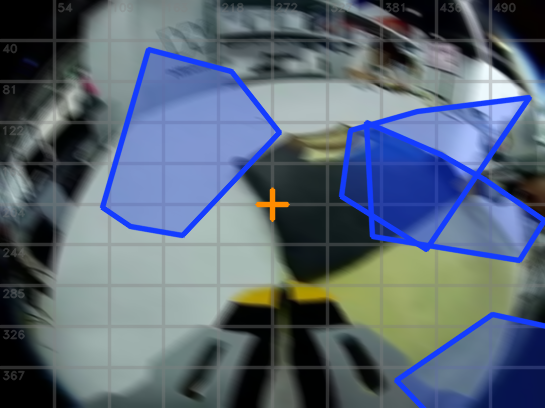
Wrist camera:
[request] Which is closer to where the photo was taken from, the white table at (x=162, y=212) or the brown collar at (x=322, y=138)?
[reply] The white table.
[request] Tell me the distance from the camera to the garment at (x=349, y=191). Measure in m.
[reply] 0.171 m.
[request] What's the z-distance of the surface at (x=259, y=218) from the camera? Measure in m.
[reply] 0.166 m.
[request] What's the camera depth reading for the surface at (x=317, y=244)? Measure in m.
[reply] 0.135 m.
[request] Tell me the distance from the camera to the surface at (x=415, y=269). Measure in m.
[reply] 0.115 m.
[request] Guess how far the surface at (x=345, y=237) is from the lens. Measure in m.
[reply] 0.138 m.
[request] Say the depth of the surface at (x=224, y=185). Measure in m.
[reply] 0.202 m.
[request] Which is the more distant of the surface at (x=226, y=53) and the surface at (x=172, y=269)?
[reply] The surface at (x=226, y=53).
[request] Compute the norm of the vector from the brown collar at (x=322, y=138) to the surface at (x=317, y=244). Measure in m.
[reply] 0.191 m.
